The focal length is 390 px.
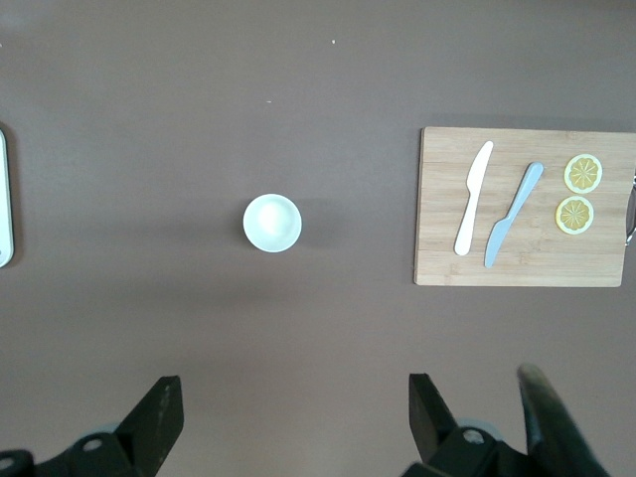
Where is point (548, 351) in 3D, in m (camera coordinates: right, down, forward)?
(0.370, 0.181, 0.619)

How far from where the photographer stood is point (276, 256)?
588 millimetres

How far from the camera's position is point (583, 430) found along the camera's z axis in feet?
2.09

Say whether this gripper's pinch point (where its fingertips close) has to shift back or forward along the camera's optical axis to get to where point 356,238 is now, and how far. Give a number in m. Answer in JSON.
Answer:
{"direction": "forward", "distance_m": 0.425}

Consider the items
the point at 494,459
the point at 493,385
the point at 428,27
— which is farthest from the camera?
the point at 493,385

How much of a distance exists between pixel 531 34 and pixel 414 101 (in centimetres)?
19.7

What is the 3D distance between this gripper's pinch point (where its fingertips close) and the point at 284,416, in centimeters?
51.1

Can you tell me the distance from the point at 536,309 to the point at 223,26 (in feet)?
2.11

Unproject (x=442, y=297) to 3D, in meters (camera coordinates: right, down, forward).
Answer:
(0.192, 0.090, 0.603)

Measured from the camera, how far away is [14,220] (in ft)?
1.87

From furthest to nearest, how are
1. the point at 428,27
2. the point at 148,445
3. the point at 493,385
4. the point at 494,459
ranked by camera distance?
the point at 493,385 → the point at 428,27 → the point at 148,445 → the point at 494,459

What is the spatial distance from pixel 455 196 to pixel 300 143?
243 mm

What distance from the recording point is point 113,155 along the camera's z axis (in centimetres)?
56.4

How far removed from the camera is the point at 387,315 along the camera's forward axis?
604 mm

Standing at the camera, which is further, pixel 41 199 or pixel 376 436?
pixel 376 436

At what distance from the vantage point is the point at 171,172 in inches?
22.40

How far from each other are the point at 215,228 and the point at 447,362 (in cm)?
42.4

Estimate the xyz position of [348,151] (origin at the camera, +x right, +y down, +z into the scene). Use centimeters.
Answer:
(4.1, -13.2, 57.2)

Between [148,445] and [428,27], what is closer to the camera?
[148,445]

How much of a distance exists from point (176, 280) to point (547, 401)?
55.6 cm

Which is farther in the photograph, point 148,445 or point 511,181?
point 511,181

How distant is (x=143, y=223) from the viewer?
1.892ft

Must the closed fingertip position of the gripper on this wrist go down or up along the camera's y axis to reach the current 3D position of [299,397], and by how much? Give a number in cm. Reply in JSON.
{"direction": "down", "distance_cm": 19.4}

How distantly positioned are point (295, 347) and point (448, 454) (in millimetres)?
527

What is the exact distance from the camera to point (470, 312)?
60.7 centimetres

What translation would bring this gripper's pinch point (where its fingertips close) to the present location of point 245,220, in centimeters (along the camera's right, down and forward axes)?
(-8.8, -8.6, 34.5)

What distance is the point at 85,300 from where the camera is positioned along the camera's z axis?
0.59 m
